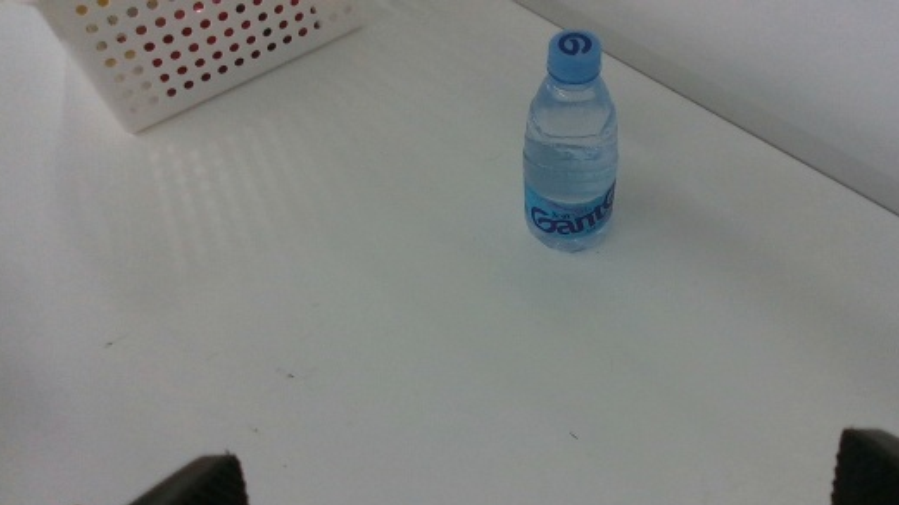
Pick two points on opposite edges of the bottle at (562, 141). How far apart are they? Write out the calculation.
Physical size ≈ 6.0 cm
Edge pixels: (525, 141), (616, 141)
Size in pixels = 616 - 525 = 91 px
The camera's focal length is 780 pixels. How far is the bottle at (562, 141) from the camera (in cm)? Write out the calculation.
Distance from the camera = focal length · physical size / size in pixels = 780 · 6.0 / 91 = 51.4 cm
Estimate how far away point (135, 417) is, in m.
0.515
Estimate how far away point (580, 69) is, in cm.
46.6
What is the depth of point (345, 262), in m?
0.574
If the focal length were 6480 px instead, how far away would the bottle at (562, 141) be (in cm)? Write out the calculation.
Distance from the camera = focal length · physical size / size in pixels = 6480 · 6.0 / 91 = 427.3 cm
